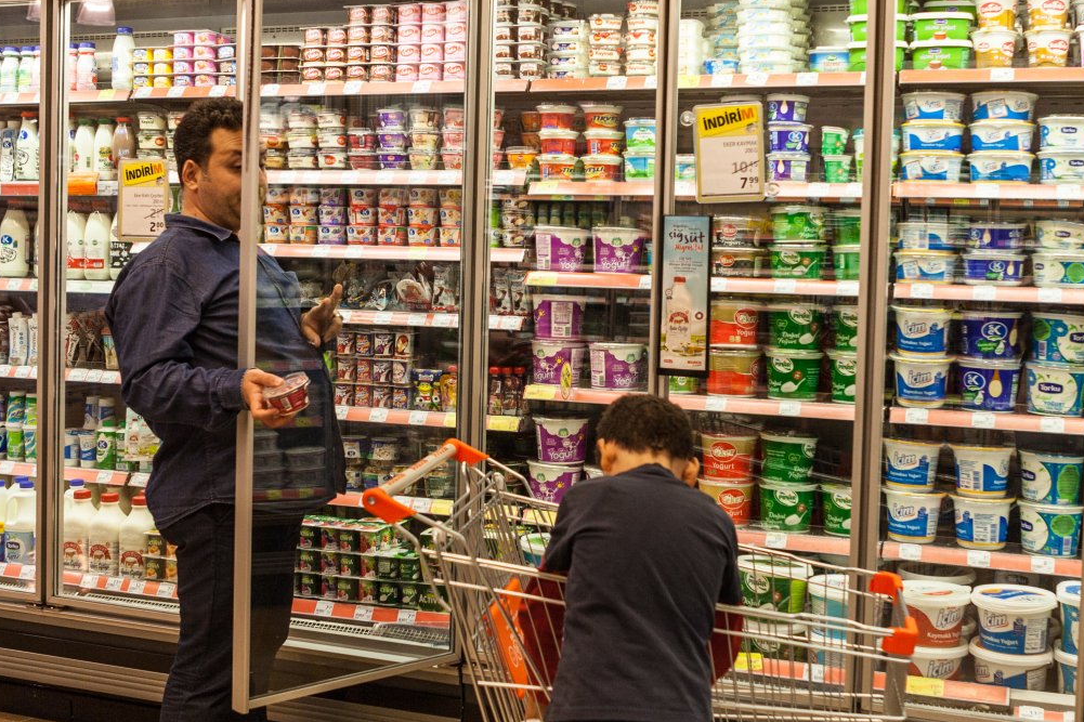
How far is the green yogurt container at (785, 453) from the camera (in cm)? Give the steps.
Edge pixels: (761, 455), (816, 455)
Real span ≈ 15.9 cm
Apparent span = 816 - 761 = 55 px
Focal length ≈ 1290 px
Distance from the camera = focal length * real span / apparent span = 1290 * 15.9 / 55 = 372.9 cm
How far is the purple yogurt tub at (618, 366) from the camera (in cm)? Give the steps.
Edge pixels: (590, 366), (647, 366)
Real span ≈ 17.0 cm
Apparent span = 647 - 590 = 57 px
Distance from the camera = focal length * real span / apparent span = 1290 * 17.0 / 57 = 384.7 cm
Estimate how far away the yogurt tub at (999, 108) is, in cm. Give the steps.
Edge pixels: (972, 105), (1035, 105)
Real span ≈ 17.5 cm
Apparent span = 1035 - 972 = 63 px
Distance from the camera = focal length * real span / apparent span = 1290 * 17.5 / 63 = 358.3 cm
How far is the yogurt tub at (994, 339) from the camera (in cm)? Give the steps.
Edge pixels: (957, 335), (1021, 335)
Real span ≈ 17.8 cm
Apparent span = 1021 - 957 = 64 px
Distance from the camera = focal length * real span / apparent span = 1290 * 17.8 / 64 = 358.8 cm
